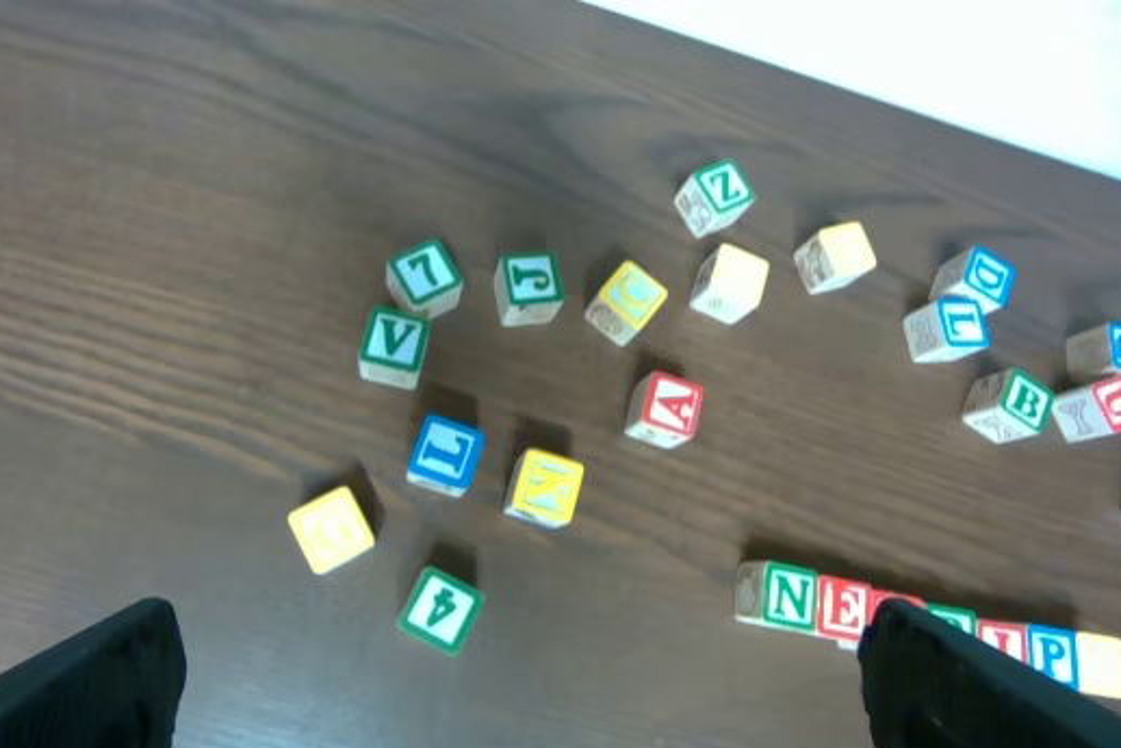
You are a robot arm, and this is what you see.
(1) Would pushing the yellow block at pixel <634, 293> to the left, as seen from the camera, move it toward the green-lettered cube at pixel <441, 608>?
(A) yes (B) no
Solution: A
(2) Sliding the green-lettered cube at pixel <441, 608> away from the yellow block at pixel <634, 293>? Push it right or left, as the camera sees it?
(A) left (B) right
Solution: A
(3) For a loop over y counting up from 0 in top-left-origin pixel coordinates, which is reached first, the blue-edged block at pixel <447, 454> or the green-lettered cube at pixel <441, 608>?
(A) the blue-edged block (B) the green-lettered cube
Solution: A
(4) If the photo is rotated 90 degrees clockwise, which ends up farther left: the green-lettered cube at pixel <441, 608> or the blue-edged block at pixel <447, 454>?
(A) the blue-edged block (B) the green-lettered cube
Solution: B
